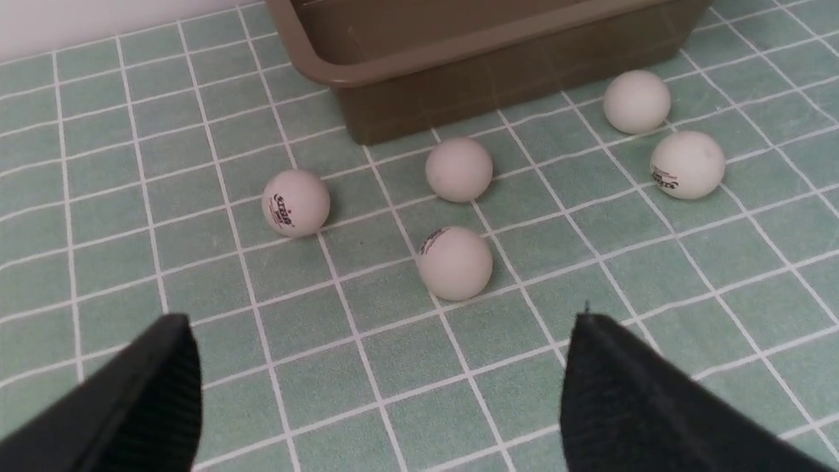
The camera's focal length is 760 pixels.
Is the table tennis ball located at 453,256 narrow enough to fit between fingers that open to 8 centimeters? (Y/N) Y
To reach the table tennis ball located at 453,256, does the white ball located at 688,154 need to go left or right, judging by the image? left
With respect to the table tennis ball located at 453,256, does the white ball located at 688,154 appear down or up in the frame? up
